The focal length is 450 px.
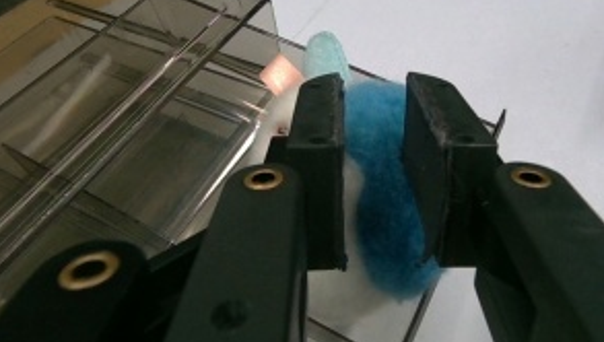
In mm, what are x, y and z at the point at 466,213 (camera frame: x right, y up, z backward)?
(32, -8, -85)

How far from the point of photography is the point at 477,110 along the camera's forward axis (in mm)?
246

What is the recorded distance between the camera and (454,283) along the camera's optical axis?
19.5 cm

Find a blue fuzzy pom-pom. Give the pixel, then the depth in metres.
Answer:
(382, 194), 0.100 metres

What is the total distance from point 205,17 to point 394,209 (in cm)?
11.0

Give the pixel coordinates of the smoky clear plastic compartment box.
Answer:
[89, 132]

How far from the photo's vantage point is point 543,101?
0.802 ft

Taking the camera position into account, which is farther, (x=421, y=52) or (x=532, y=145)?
(x=421, y=52)

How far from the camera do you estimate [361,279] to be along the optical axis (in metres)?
0.100

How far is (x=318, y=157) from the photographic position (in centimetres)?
8.2

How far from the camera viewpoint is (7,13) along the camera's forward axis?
0.207 metres

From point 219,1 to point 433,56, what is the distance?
0.533 ft

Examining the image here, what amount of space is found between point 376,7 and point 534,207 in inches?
10.64

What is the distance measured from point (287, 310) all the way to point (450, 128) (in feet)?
0.164

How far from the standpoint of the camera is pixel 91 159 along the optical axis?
0.125 meters

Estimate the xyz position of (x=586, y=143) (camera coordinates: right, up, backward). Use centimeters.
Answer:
(15.4, 1.5, -22.6)

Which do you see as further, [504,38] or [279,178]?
[504,38]

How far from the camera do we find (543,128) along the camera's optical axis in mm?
234

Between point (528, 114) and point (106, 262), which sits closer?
point (106, 262)

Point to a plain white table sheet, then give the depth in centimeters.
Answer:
[532,50], 26.8 centimeters
